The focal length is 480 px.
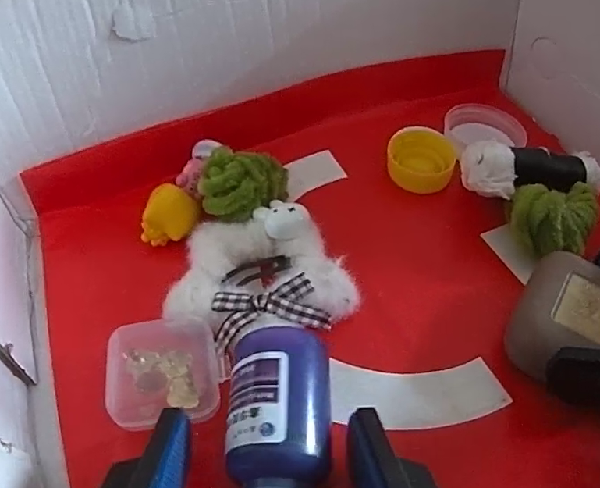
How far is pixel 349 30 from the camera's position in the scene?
206 mm

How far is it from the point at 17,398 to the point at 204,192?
0.099 m

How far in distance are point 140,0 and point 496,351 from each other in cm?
18.1

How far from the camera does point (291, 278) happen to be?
152mm

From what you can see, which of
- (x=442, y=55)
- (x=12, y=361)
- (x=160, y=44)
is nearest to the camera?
(x=12, y=361)

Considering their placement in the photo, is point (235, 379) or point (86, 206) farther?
point (86, 206)

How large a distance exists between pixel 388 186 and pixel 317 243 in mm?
58

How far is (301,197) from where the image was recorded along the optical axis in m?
0.200

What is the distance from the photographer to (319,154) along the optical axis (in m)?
0.218

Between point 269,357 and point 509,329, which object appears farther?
point 509,329

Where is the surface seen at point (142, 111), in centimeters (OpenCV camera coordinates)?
(-6.5, -5.7, 18.9)

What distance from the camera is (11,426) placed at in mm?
117

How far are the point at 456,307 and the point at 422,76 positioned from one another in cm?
13.3

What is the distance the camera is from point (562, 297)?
0.446 feet

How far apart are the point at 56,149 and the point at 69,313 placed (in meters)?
0.071

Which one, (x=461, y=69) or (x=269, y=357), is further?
(x=461, y=69)

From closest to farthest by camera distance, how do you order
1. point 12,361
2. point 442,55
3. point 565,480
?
point 565,480 → point 12,361 → point 442,55

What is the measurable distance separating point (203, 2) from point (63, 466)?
6.94 inches

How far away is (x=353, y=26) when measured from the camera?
0.205 meters

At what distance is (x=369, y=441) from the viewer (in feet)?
0.329

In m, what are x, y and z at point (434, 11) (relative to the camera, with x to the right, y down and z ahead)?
(0.067, -0.117, 0.212)

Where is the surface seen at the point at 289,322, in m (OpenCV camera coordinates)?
(-0.003, 0.024, 0.144)

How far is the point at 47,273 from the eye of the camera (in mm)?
174
